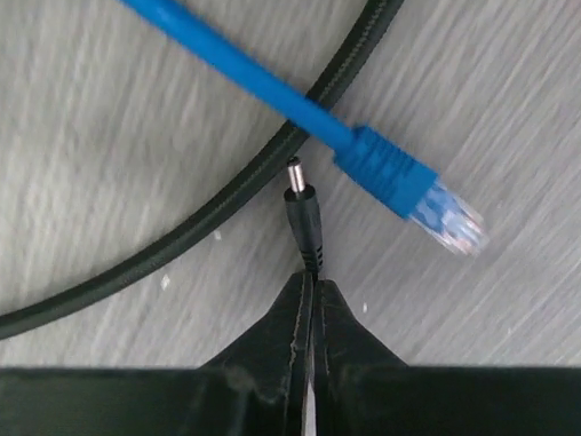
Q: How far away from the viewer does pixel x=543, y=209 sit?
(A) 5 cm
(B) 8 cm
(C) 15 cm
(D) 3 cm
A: (C)
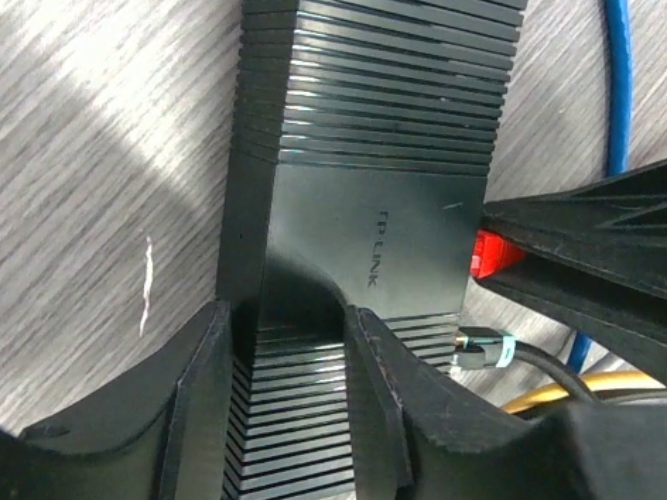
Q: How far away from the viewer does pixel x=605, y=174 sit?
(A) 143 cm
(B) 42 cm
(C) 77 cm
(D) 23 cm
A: (D)
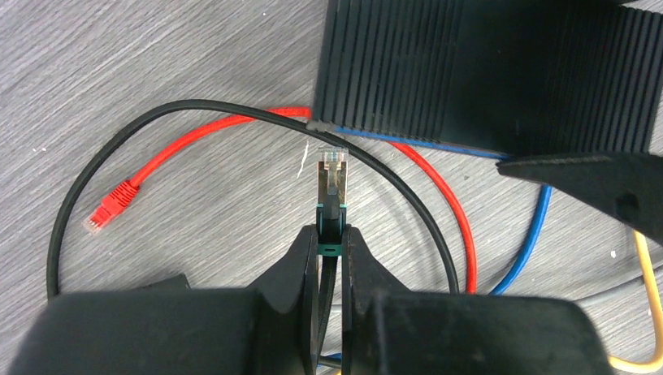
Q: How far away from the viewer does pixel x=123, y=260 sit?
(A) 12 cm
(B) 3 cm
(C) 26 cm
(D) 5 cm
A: (C)
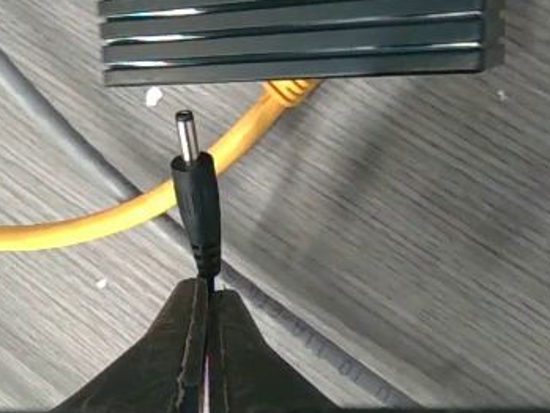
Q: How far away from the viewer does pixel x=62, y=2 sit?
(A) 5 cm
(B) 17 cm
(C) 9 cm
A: (B)
